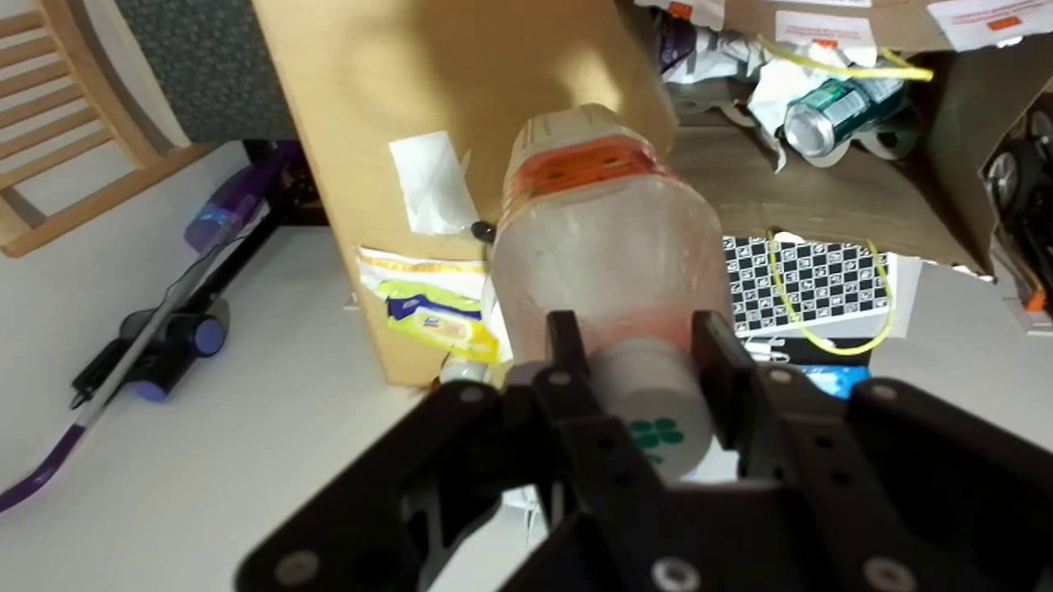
The green can has a width of 5 cm.
The depth of the white cap seen at 645,372 is 15 cm.
Between the green can seen at 850,104 and the white cap seen at 645,372, the distance is 51 cm.
From the lens, the bottle seen at 609,245 is about 18 cm away.
